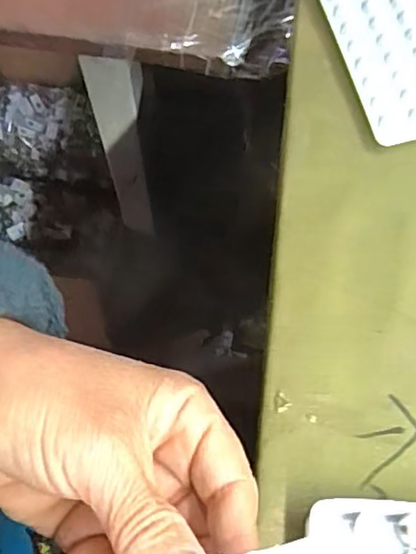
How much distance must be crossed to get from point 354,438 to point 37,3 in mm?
314

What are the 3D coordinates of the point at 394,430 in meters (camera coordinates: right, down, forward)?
(0.076, 0.062, 0.232)

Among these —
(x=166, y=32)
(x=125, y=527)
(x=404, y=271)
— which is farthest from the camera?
(x=166, y=32)

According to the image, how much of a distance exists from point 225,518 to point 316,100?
7.53 inches

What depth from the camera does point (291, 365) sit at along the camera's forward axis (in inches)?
9.47

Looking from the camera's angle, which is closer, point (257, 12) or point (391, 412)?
point (391, 412)

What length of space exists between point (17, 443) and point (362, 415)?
132 millimetres

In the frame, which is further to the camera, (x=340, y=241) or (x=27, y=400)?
(x=340, y=241)

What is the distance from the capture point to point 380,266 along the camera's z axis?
0.832 feet

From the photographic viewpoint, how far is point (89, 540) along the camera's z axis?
204mm

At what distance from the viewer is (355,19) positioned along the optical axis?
0.300m

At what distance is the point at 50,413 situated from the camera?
183 millimetres

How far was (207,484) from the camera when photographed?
7.96 inches

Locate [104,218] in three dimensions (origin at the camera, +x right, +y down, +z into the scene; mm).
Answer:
(-161, -92, 918)

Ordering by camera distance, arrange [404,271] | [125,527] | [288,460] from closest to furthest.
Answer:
[125,527] < [288,460] < [404,271]

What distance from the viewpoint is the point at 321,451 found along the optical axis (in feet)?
0.752

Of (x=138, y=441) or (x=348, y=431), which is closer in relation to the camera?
(x=138, y=441)

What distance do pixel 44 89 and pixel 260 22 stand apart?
0.633m

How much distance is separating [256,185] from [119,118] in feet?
1.130

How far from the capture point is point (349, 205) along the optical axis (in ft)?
0.857

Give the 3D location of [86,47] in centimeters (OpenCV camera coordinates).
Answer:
(-7.4, -14.0, 35.4)

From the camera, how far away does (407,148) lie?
271 mm

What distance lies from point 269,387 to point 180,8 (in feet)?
0.800
